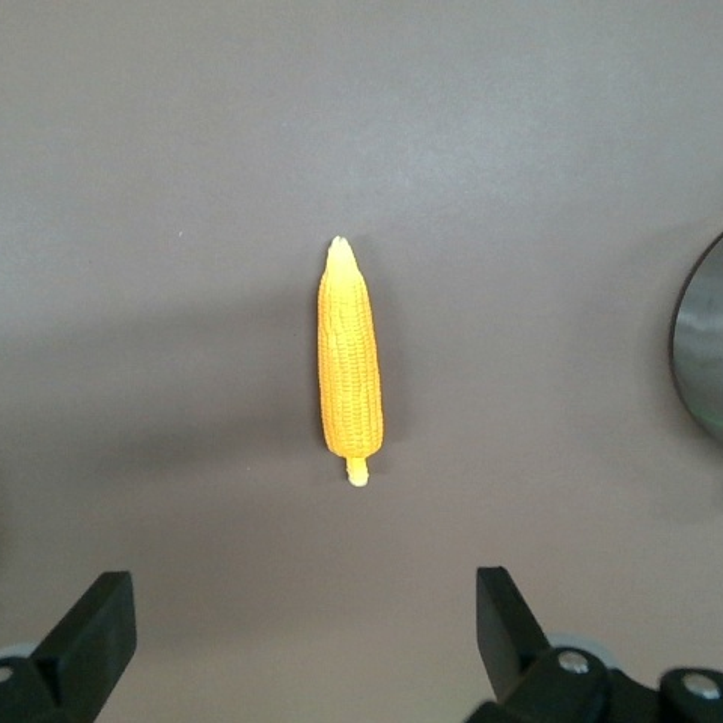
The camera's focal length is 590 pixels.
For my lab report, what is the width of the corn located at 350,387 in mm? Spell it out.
forty-eight millimetres
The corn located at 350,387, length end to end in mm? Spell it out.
two hundred seventeen millimetres
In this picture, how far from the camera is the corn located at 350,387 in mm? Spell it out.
four hundred seventy-six millimetres
